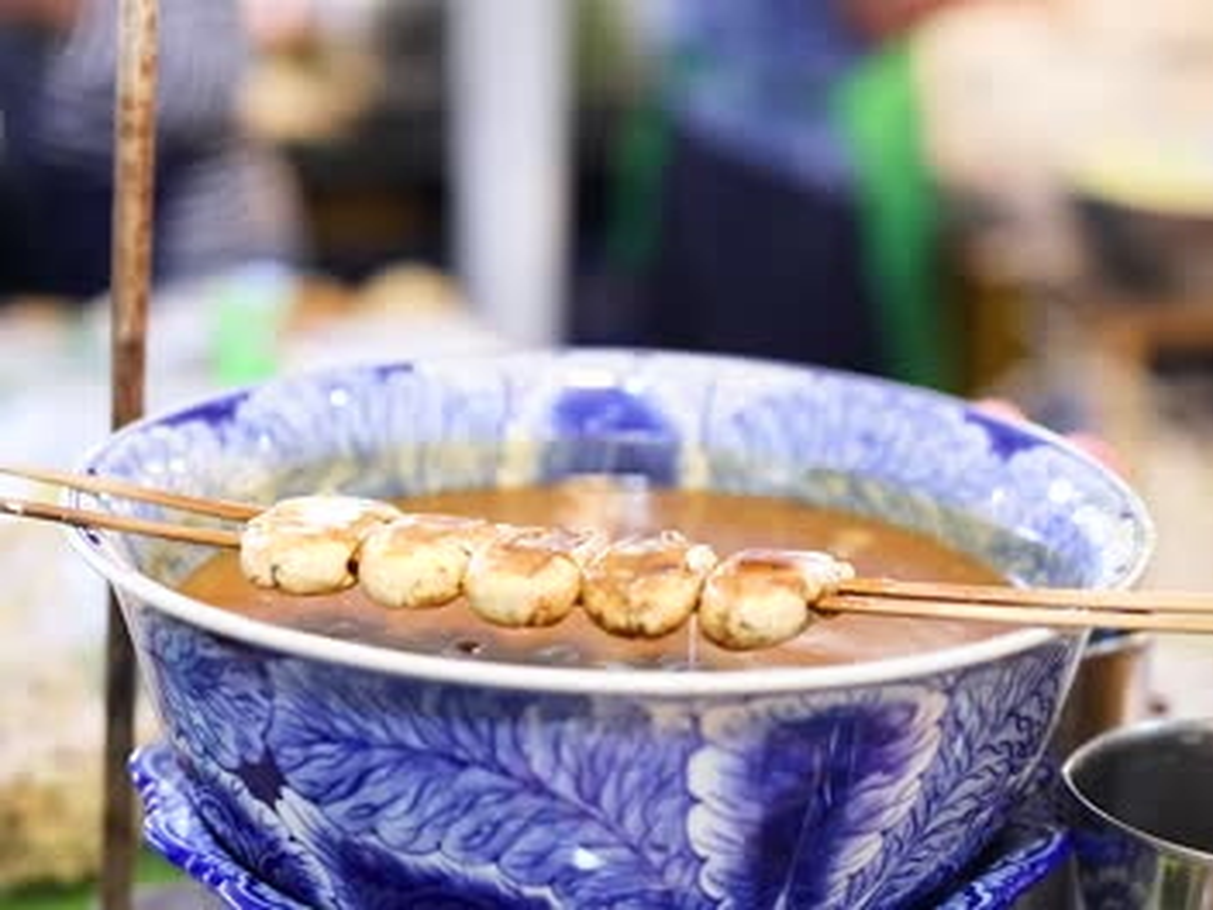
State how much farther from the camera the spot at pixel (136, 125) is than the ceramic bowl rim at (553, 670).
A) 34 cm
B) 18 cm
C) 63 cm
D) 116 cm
B
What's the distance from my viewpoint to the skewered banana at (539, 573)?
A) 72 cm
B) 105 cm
B
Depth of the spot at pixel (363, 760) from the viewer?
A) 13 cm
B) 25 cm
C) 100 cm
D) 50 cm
C
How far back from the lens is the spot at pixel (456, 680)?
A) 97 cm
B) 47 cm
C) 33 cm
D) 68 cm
A
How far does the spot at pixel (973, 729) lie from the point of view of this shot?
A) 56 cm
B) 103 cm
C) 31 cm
B
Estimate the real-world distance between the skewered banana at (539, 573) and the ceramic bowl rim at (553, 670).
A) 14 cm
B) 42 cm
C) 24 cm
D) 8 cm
D
